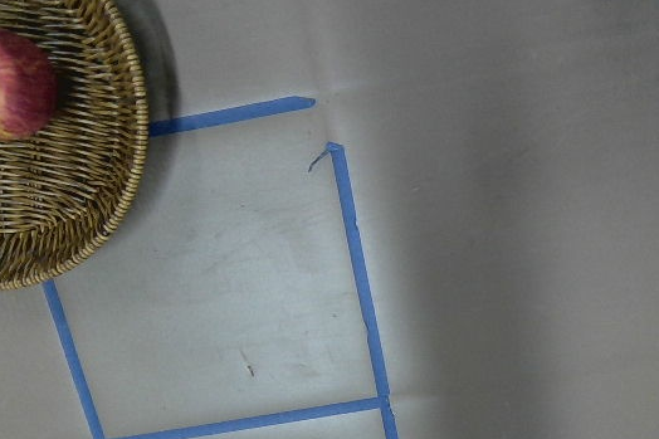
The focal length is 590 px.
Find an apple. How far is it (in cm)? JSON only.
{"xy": [22, 86], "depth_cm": 35.6}
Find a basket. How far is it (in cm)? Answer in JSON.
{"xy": [87, 144], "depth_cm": 41.4}
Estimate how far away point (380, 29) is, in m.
0.401
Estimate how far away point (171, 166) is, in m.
0.426
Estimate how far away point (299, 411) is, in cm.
48.2
